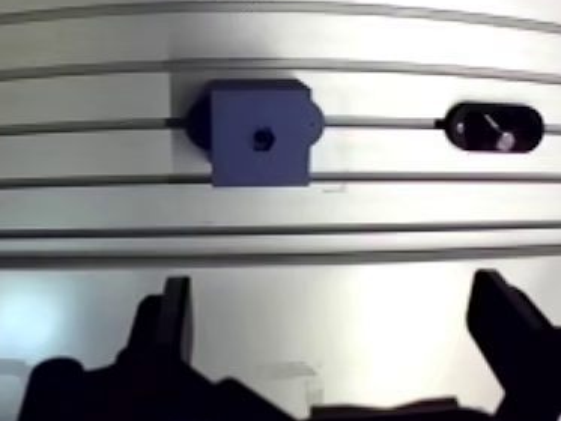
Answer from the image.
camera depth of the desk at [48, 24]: 44.3 centimetres
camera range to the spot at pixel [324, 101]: 49.4 centimetres
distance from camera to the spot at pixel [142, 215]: 51.0 centimetres
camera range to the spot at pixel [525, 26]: 49.7 centimetres
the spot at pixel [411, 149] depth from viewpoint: 51.8 centimetres
